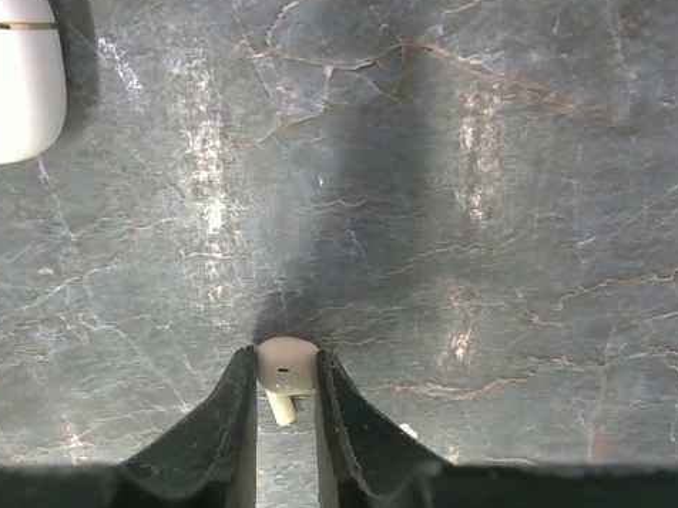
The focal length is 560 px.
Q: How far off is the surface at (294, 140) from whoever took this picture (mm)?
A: Estimated at 133 mm.
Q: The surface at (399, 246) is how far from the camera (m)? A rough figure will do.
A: Looks like 0.14 m.
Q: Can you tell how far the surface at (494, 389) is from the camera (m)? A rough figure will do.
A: It's 0.15 m away.
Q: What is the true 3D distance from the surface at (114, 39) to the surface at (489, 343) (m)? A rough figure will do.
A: Around 0.12 m, point to point.
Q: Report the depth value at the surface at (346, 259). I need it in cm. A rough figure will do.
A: I'd say 14 cm.
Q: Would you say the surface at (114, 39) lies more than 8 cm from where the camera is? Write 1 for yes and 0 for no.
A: 1
